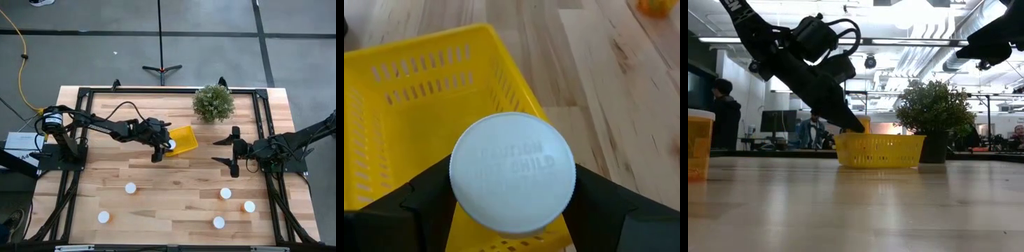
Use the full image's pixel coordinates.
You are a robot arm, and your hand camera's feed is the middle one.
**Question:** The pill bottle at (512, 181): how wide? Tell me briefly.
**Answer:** To fit around the pill bottle at (512, 181), the fingers should spread 4.4 centimetres.

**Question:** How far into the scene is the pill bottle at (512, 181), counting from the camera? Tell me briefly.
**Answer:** The pill bottle at (512, 181) lies at roughly 7.6 centimetres from the camera.

